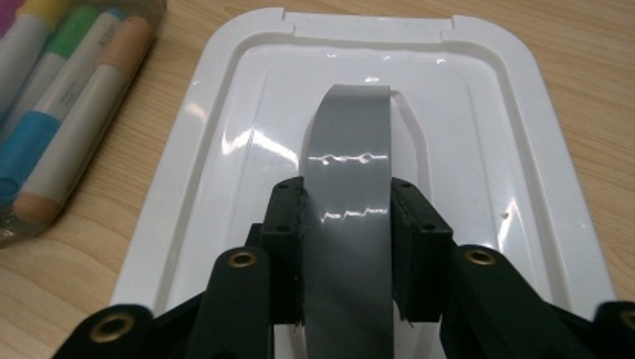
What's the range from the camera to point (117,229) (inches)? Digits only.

6.1

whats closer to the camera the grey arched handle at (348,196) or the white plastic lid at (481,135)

grey arched handle

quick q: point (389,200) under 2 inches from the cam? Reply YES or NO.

NO

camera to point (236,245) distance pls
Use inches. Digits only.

6.0

